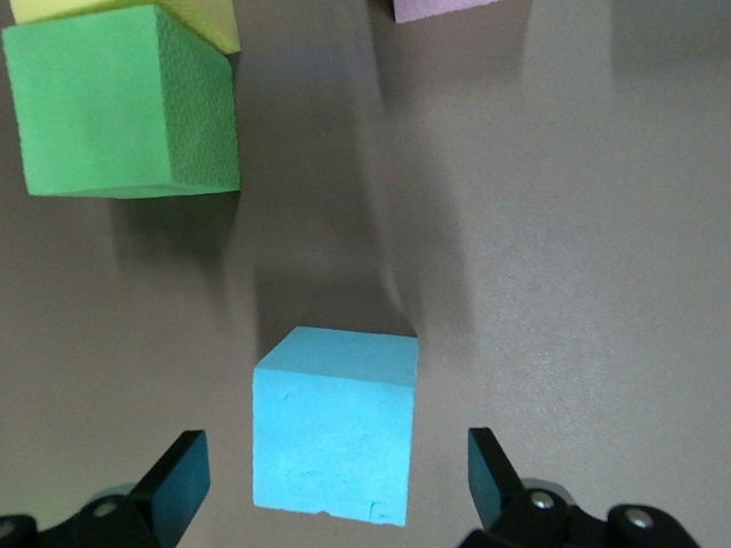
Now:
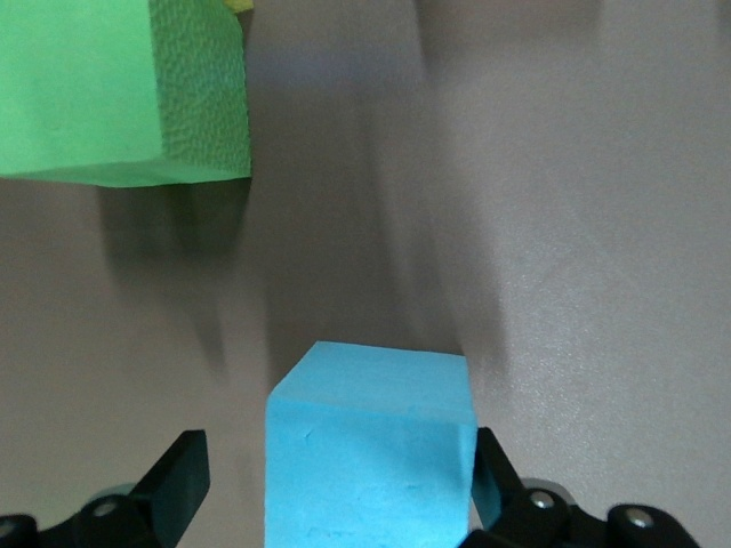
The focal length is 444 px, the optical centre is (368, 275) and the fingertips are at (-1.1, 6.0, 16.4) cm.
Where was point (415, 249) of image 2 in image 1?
[376, 251]
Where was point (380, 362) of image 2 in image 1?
[346, 342]
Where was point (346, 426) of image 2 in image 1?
[316, 390]
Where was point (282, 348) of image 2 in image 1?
[268, 332]
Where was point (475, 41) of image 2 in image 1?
[423, 81]
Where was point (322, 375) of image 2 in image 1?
[299, 351]
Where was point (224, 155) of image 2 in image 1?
[218, 175]
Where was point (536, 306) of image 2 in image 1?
[474, 296]
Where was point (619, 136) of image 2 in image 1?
[538, 159]
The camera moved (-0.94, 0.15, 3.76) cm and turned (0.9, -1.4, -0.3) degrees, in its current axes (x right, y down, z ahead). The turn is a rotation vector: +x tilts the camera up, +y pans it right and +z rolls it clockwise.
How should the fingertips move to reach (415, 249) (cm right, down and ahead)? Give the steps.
Same point in image 1: (376, 251)
Lens distortion: small
Corrected for the turn = (376, 251) rotated by (-0.9, 1.4, 0.3) degrees = (387, 258)
Disparity in x = 387 − 415 = -28 px
Pixels from centre = 387 − 368 = 19 px
Depth = (focal length × move right − pixels from centre × move ahead) / disparity = (444 × (-0.94) − 19 × 3.76) / (-28) = (-417.36 − 71.44) / (-28) = -488.8 / (-28) = 17.5 cm
Right of the camera = (x − centre x) × depth / focal length = (415 − 368) × 17.5 / 444 = 1.9 cm
Down from the camera = (y − centre y) × depth / focal length = (249 − 275) × 17.5 / 444 = -1.0 cm
Offset = (right, down, depth) − fingertips = (1.9, -1.0, 17.5) − (-1.1, 6.0, 16.4) = (3.0, -7.0, 1.1) cm
Between the fingers? no
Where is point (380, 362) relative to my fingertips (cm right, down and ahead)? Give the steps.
Same point in image 1: (346, 342)
Lens distortion: small
Corrected for the turn = (346, 342) rotated by (-0.9, 1.4, 0.3) degrees = (356, 349)
Disparity in x = 356 − 380 = -24 px
Pixels from centre = 356 − 368 = -12 px
Depth = (focal length × move right − pixels from centre × move ahead) / disparity = (444 × (-0.94) − (-12) × 3.76) / (-24) = (-417.36 − (-45.12)) / (-24) = -372.24 / (-24) = 15.5 cm
Right of the camera = (x − centre x) × depth / focal length = (380 − 368) × 15.5 / 444 = 0.4 cm
Down from the camera = (y − centre y) × depth / focal length = (362 − 275) × 15.5 / 444 = 3.0 cm
Offset = (right, down, depth) − fingertips = (0.4, 3.0, 15.5) − (-1.1, 6.0, 16.4) = (1.5, -3.0, -0.9) cm
Between the fingers? no
